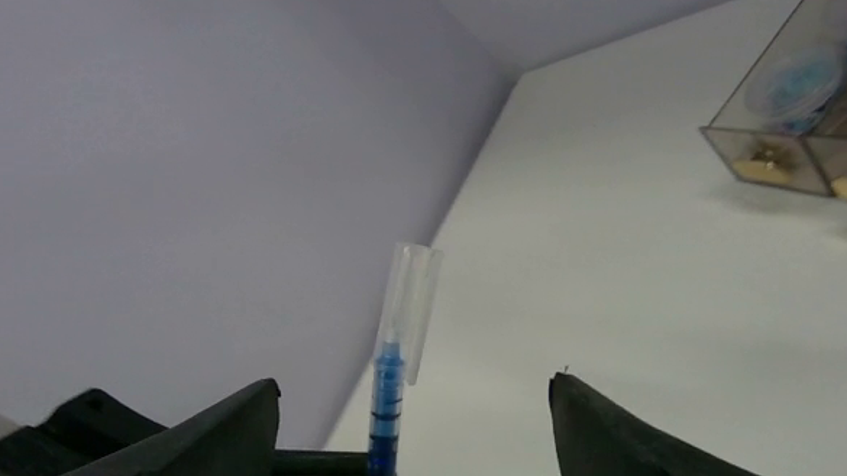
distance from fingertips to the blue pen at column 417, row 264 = 0.04 m
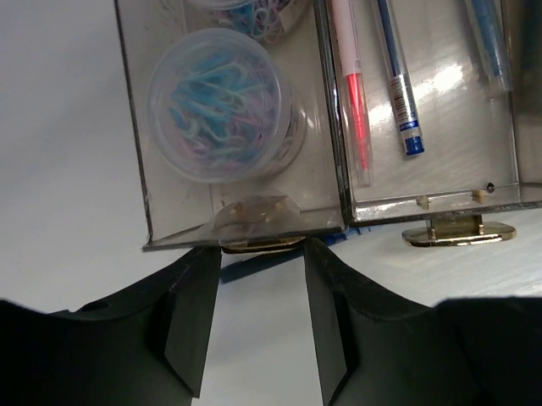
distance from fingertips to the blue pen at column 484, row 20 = 0.14 m
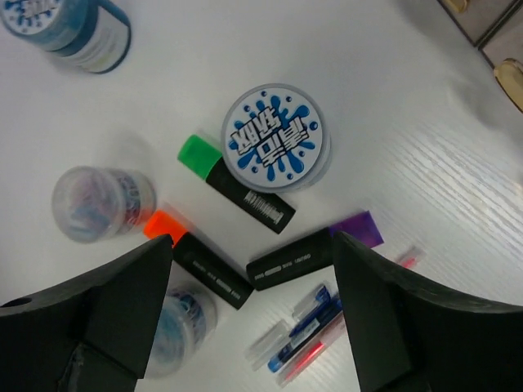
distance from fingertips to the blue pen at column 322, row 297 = 0.13 m
